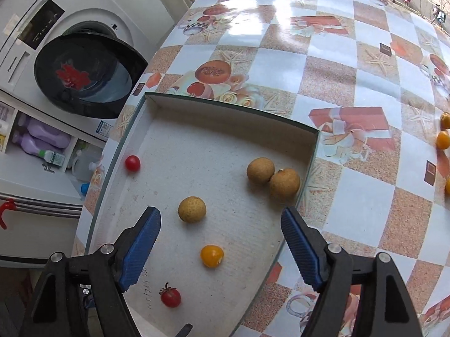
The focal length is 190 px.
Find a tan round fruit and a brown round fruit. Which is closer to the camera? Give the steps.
Tan round fruit: at (192, 207), depth ≈ 17.1 cm
Brown round fruit: at (285, 183), depth ≈ 15.1 cm
Comparison: 15.1 < 17.1
Closer: brown round fruit
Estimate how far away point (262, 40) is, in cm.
23.0
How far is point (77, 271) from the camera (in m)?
0.06
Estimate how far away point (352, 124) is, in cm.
16.4
